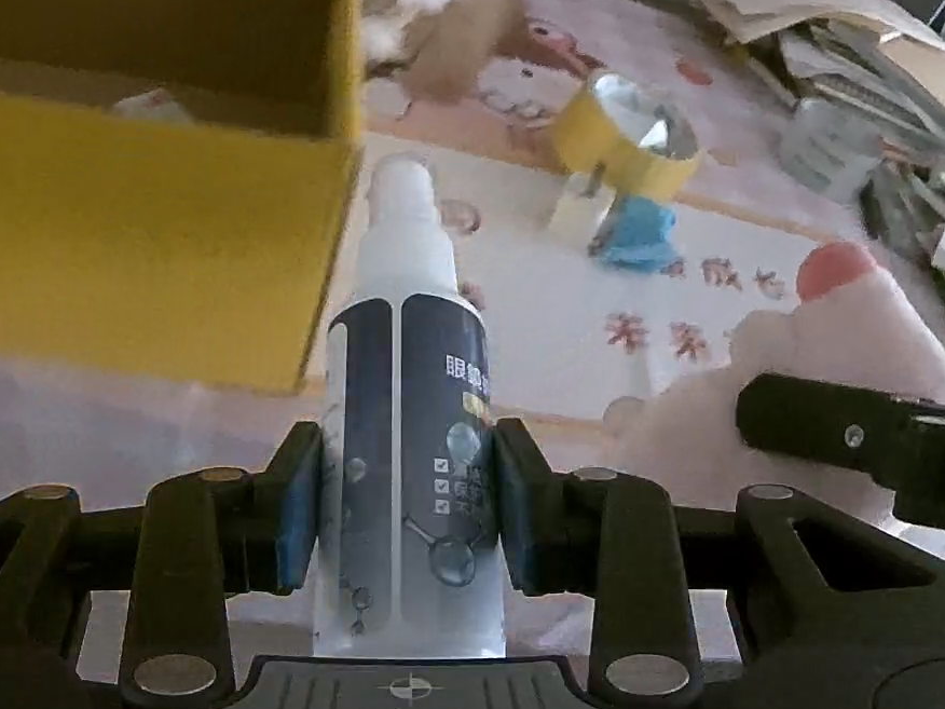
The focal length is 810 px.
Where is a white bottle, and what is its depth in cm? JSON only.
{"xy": [409, 562], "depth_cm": 11.4}
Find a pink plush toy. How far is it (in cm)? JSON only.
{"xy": [852, 328], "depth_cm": 18.1}
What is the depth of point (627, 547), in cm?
8.2
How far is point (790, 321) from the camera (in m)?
0.19
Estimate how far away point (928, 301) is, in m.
0.49
